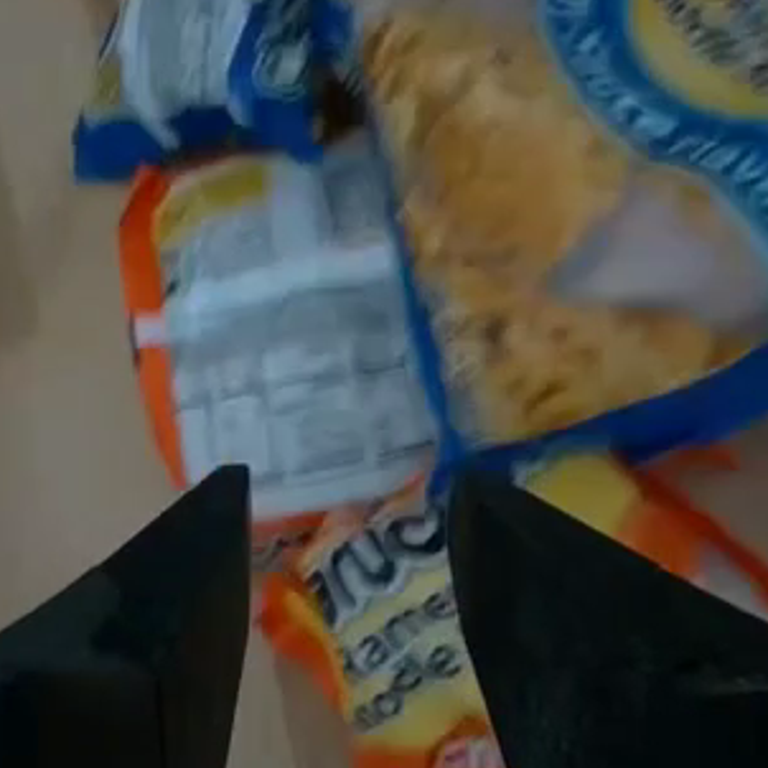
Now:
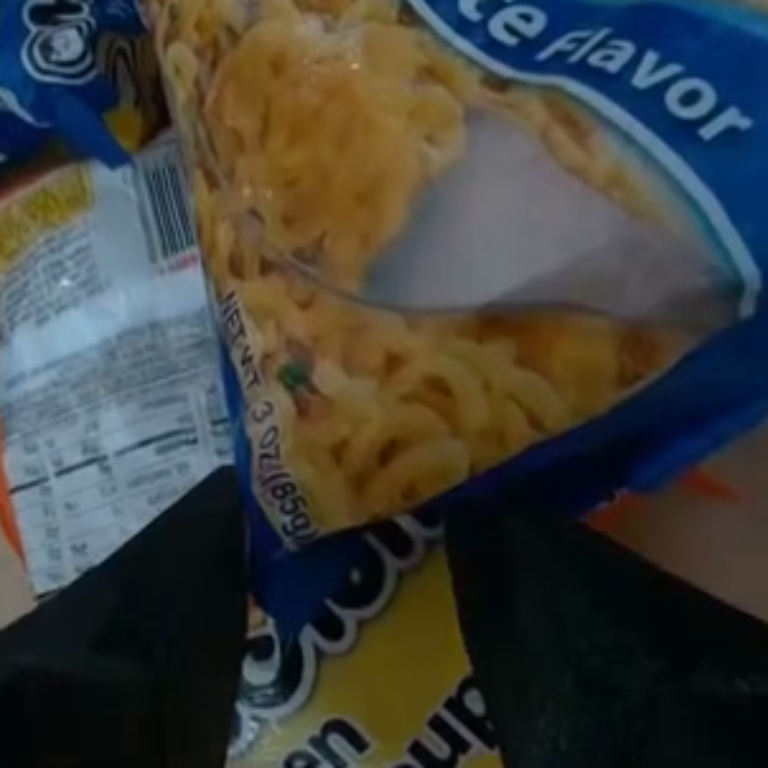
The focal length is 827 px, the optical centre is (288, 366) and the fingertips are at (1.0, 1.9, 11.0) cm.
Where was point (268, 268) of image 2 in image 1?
[469, 263]
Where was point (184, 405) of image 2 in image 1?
[338, 355]
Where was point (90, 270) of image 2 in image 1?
[266, 243]
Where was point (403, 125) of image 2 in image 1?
[576, 183]
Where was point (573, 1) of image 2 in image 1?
[691, 116]
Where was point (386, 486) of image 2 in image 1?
[543, 415]
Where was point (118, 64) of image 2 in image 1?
[317, 88]
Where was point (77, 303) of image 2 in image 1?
[252, 268]
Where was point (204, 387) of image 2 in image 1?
[356, 343]
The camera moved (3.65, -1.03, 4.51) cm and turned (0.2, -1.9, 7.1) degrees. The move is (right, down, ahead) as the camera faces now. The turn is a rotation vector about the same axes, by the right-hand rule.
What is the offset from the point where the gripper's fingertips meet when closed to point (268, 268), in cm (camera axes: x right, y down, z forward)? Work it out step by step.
Match in image 1: (469, 263)
Lens distortion: small
Corrected for the turn = (469, 263) rotated by (-0.2, 1.9, -7.1) degrees = (484, 242)
Parallax in x = 484 - 268 = 216 px
Pixels from centre = 484 - 288 = 196 px
Depth = (focal length × move right - pixels from centre × move ahead) / parallax = (827 × 3.65 - 196 × 4.51) / 216 = (3018.55 - 883.96) / 216 = 2134.59 / 216 = 9.9 cm
Right of the camera = (x - centre x) × depth / focal length = (268 - 288) × 9.9 / 827 = -0.2 cm
Down from the camera = (y - centre y) × depth / focal length = (268 - 366) × 9.9 / 827 = -1.2 cm
Offset = (right, down, depth) - fingertips = (-0.2, -1.2, 9.9) - (1.0, 1.9, 11.0) = (-1.2, -3.1, -1.1) cm
Between the fingers? no
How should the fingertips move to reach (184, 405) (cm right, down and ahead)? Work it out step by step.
Match in image 1: (338, 355)
Lens distortion: small
Corrected for the turn = (338, 355) rotated by (-0.2, 1.9, -7.1) degrees = (364, 350)
Parallax in x = 364 - 184 = 180 px
Pixels from centre = 364 - 288 = 76 px
Depth = (focal length × move right - pixels from centre × move ahead) / parallax = (827 × 3.65 - 76 × 4.51) / 180 = (3018.55 - 342.76) / 180 = 2675.79 / 180 = 14.9 cm
Right of the camera = (x - centre x) × depth / focal length = (184 - 288) × 14.9 / 827 = -1.9 cm
Down from the camera = (y - centre y) × depth / focal length = (405 - 366) × 14.9 / 827 = 0.7 cm
Offset = (right, down, depth) - fingertips = (-1.9, 0.7, 14.9) - (1.0, 1.9, 11.0) = (-2.9, -1.2, 3.9) cm
Between the fingers? no
